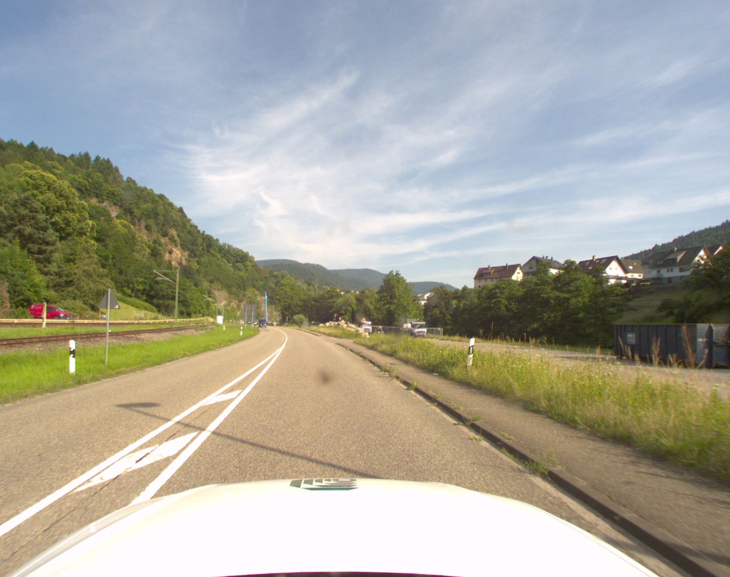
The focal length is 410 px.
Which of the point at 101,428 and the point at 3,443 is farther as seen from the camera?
the point at 101,428

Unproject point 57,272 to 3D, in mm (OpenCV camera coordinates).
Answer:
(-51663, -2838, 62927)

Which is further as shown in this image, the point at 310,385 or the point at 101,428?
the point at 310,385

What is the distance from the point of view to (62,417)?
244 inches

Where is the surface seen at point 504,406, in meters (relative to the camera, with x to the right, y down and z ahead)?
(2.45, 2.12, 7.56)

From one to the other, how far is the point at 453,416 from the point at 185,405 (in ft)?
16.7

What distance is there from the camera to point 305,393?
9.16 meters

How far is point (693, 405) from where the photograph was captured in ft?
16.4

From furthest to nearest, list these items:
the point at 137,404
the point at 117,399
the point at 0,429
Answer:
the point at 117,399, the point at 137,404, the point at 0,429

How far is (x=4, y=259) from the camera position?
36.5 metres

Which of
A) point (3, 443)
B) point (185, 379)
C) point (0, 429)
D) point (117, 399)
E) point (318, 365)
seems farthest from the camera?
point (318, 365)

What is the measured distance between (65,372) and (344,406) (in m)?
8.30

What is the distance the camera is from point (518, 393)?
7982mm

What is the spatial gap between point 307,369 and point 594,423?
9.93 metres

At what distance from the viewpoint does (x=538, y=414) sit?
22.4 ft

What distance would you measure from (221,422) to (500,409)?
15.5ft

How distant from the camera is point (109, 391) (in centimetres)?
892

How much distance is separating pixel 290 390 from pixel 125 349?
1372 cm

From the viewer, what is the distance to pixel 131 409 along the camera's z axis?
23.4 ft

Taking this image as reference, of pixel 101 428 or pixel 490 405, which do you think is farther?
pixel 490 405

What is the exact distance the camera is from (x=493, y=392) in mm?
8757

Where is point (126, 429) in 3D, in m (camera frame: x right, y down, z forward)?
(-3.67, 2.12, 5.68)

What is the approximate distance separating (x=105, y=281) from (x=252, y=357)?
68284mm
